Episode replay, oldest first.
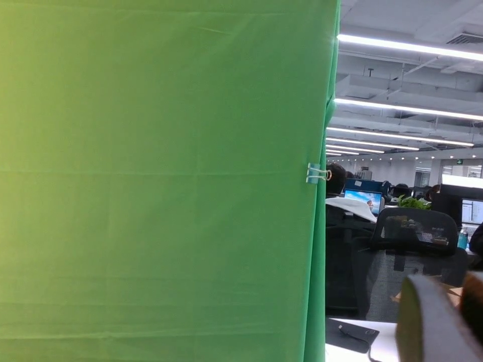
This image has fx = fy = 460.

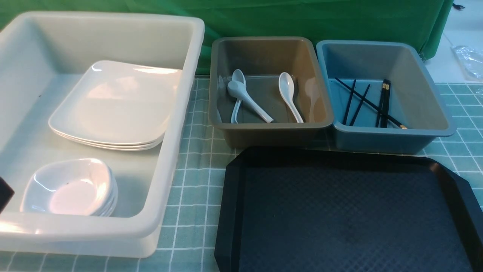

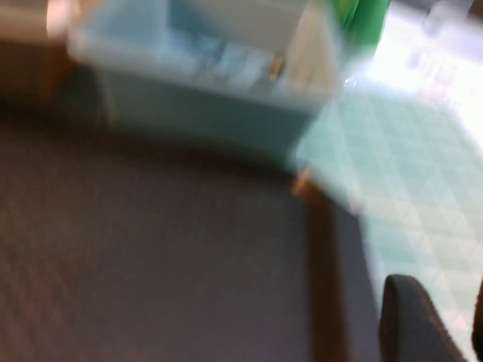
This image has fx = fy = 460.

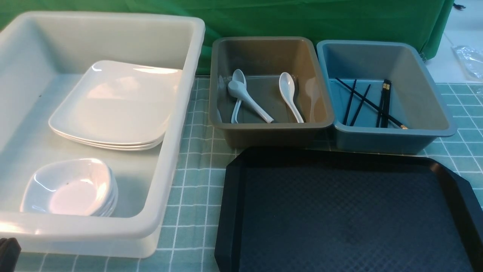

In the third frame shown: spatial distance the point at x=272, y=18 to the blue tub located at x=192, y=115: 0.245 m.
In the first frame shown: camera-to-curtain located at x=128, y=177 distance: 0.727 m.
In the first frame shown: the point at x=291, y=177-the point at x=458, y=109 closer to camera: The point at x=291, y=177.
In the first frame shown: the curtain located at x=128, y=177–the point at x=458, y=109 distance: 7.244 m.
